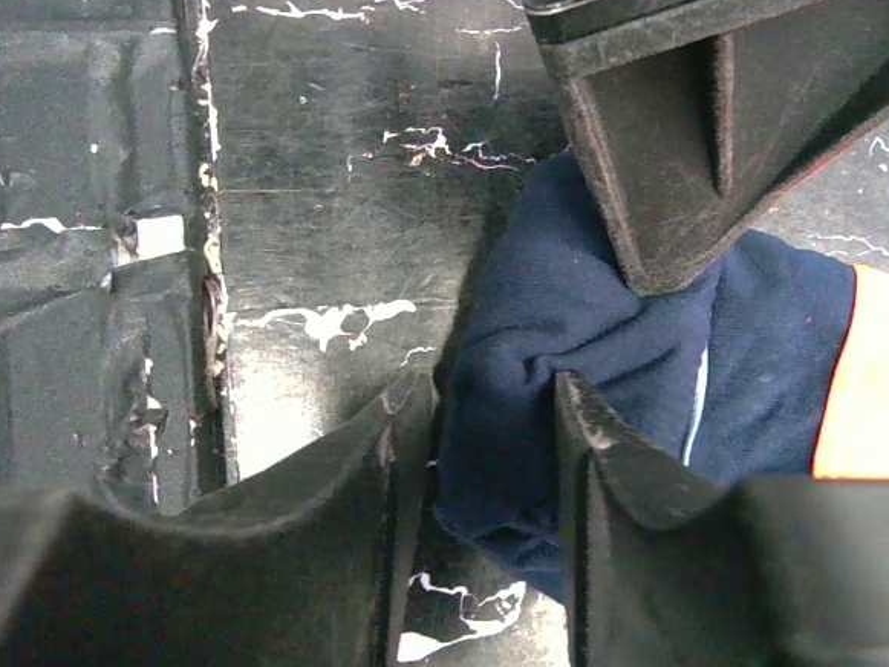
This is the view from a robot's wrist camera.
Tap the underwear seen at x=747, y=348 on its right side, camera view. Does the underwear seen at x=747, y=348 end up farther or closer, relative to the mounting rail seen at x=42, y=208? closer
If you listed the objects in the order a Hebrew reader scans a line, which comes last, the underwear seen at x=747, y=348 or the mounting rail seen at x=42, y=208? the mounting rail
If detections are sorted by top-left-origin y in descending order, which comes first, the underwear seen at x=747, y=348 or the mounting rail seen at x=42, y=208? the underwear
